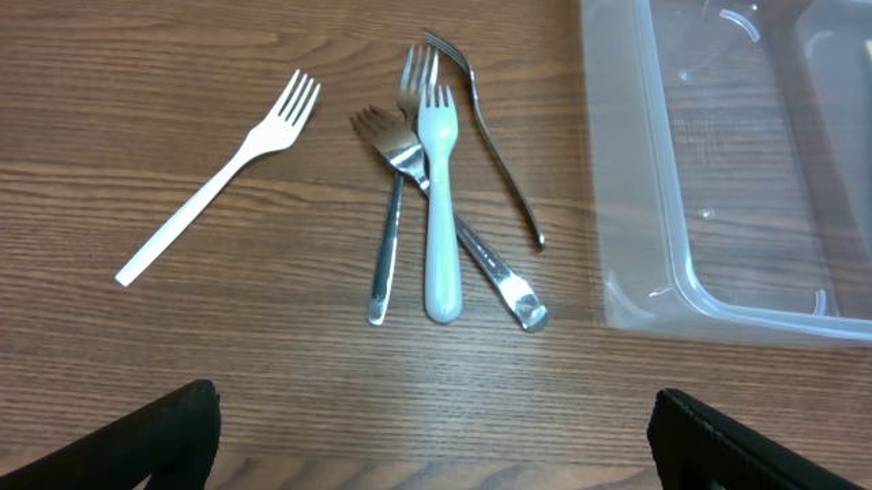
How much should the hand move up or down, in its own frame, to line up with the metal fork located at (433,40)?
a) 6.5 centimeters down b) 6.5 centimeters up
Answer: b
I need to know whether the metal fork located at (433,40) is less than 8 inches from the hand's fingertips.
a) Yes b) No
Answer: b
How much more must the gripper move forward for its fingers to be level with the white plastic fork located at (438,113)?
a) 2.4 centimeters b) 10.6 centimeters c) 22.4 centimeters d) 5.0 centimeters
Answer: c
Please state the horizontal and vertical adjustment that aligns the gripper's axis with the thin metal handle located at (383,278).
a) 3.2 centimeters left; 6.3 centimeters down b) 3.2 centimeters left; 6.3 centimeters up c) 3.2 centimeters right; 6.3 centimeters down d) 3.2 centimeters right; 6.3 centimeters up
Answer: a
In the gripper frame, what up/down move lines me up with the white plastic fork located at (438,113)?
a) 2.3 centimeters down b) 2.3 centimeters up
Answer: b
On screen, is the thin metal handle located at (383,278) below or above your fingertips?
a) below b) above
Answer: b
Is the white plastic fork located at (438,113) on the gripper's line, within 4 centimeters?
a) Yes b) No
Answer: a
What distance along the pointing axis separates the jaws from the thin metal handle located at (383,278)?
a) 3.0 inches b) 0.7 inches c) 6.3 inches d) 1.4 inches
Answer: c
